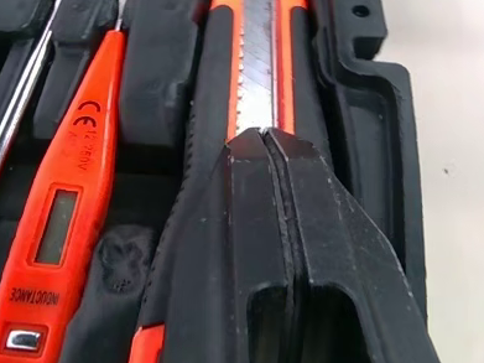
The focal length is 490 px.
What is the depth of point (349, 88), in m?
0.123
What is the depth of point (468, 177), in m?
0.136
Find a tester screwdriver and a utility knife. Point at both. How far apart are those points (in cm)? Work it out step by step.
Tester screwdriver: at (57, 243), depth ~ 10.5 cm
Utility knife: at (255, 45), depth ~ 12.9 cm
Difference across the image ~ 6.4 cm
Depth difference = 12.9 - 10.5 = 2.4 cm
Distance = sqrt(difference across the image**2 + depth difference**2) = sqrt(6.4**2 + 2.4**2) = 6.8 cm
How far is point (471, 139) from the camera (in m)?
0.143
